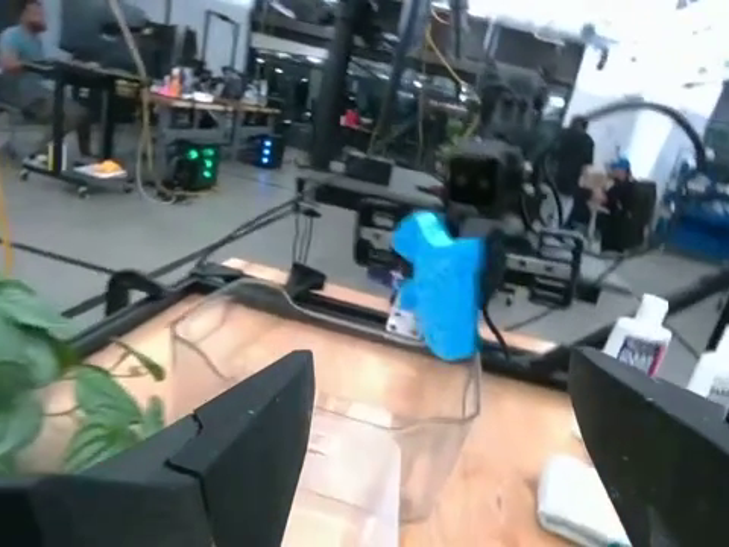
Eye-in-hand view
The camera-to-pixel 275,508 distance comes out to 83 millimetres.
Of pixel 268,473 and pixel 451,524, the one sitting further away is pixel 451,524.
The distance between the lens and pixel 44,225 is 3204 millimetres.
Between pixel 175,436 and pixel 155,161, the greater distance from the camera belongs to pixel 155,161.
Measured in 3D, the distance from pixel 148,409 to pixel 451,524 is 256 millimetres.
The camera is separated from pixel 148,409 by 364 millimetres.
